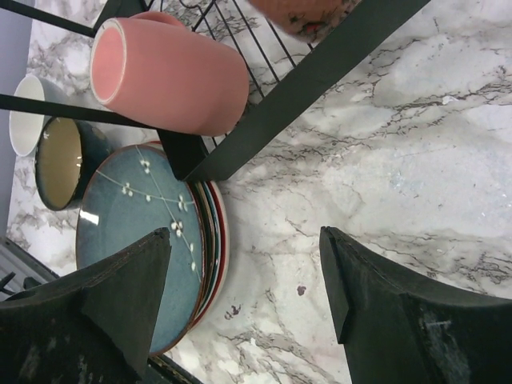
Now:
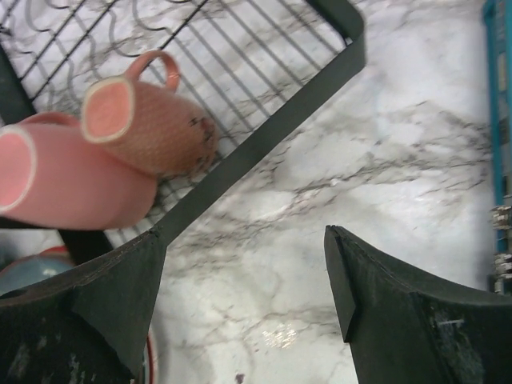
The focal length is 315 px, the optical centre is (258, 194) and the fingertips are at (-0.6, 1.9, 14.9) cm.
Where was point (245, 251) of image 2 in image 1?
[328, 167]
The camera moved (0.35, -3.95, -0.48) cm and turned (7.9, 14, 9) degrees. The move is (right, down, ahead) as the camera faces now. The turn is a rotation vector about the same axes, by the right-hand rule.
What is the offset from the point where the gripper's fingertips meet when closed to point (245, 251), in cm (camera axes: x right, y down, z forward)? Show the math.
Same point in image 1: (328, 167)
Lens distortion: small
Without the rotation = (328, 167) rotated by (-7.9, -14, -9) degrees = (248, 206)
Parallax in y = 206 − 251 = -45 px
Pixels from centre = 206 − 194 = 12 px
Depth = (focal length × move down − pixels from centre × move ahead) / parallax = (315 × (-3.95) − 12 × (-0.48)) / (-45) = (-1244.25 − (-5.76)) / (-45) = -1238.49 / (-45) = 27.5 cm
Right of the camera = (x − centre x) × depth / focal length = (245 − 258) × 27.5 / 315 = -1.1 cm
Down from the camera = (y − centre y) × depth / focal length = (251 − 194) × 27.5 / 315 = 5.0 cm
From the fingertips = (right, down, depth) − fingertips = (-1.1, 5.0, 27.5) − (-0.6, 1.9, 14.9) = (-0.5, 3.1, 12.6) cm
Between the fingers? no
